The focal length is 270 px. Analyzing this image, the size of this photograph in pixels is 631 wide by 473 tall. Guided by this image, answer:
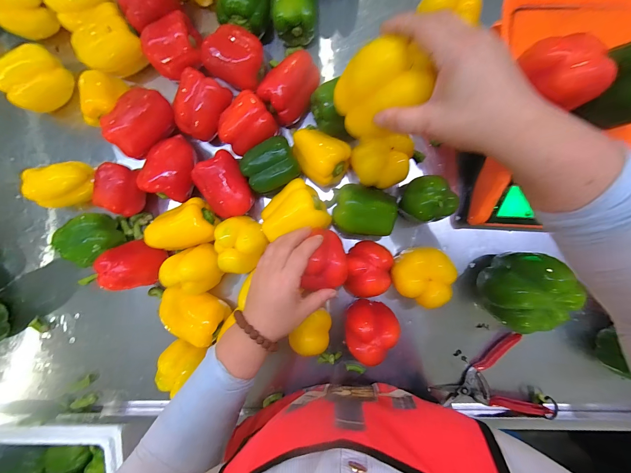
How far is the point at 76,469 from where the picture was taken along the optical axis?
0.63m

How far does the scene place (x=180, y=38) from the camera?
1.297ft

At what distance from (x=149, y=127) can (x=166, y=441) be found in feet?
1.35

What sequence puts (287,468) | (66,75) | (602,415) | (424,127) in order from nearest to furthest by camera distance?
(287,468)
(424,127)
(602,415)
(66,75)

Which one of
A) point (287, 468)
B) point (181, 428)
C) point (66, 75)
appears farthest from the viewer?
point (66, 75)

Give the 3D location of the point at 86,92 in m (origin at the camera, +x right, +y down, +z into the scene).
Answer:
(-0.346, -0.218, 0.409)

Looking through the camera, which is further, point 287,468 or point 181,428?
point 181,428

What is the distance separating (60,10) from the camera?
411 millimetres

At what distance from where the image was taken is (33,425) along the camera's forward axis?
47.7 centimetres

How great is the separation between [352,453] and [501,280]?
321 mm

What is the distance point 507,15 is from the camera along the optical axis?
1.059ft

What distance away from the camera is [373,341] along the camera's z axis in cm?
37.8

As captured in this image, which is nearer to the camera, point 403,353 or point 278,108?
point 278,108

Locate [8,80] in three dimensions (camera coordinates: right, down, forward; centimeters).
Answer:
(-45.8, -23.3, 40.4)

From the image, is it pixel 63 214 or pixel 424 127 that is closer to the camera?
pixel 424 127

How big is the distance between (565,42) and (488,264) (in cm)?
29.2

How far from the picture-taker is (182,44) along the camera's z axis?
399 mm

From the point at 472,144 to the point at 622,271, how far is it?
0.14m

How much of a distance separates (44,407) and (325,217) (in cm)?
60.5

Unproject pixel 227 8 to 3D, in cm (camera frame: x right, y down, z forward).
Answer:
(-12.7, -32.9, 39.1)

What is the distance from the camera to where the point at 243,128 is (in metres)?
0.39

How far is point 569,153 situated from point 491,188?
0.21 metres

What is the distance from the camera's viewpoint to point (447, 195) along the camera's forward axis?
0.36 metres
